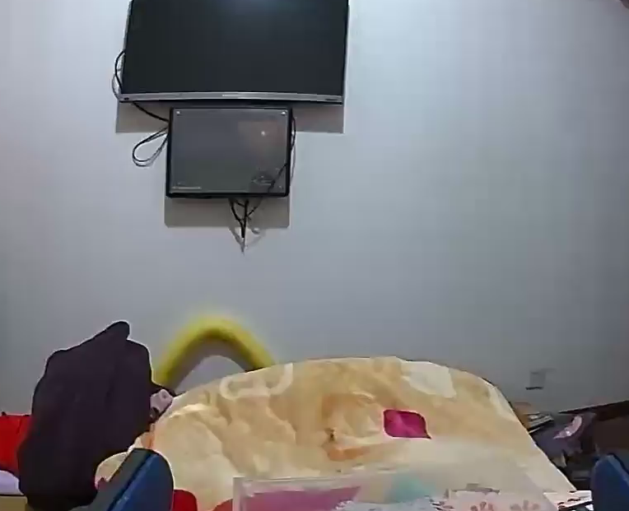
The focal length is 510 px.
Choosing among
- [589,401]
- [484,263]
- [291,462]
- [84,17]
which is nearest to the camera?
[291,462]

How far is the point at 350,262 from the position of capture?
5.732 ft

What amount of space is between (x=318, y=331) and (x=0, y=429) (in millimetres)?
1106

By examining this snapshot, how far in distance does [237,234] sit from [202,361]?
44.6 centimetres

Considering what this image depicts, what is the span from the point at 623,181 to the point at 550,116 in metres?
0.48

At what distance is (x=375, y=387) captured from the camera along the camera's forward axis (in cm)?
96.0

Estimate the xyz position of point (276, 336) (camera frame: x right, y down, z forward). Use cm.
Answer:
(-13.4, 27.6, 173.3)

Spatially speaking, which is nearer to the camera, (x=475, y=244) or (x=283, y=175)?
(x=283, y=175)

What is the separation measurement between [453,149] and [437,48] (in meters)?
0.39

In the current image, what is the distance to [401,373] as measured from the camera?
3.273 feet

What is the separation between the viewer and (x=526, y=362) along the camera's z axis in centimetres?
191.0

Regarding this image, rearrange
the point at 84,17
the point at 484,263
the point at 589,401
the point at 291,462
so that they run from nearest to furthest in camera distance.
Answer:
the point at 291,462 < the point at 84,17 < the point at 484,263 < the point at 589,401

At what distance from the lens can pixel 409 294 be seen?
1.79 meters

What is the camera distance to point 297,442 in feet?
2.81

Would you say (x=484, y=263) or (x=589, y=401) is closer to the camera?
(x=484, y=263)

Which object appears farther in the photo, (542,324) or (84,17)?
(542,324)

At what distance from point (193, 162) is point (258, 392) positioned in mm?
873

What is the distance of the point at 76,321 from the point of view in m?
1.61

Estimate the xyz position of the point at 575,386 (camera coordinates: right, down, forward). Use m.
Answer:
(1.151, 0.568, 1.972)

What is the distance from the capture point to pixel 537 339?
6.250 ft

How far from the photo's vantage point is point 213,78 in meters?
1.54

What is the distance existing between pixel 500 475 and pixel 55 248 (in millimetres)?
1592

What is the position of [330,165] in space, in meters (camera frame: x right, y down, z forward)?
(0.050, -0.305, 1.701)
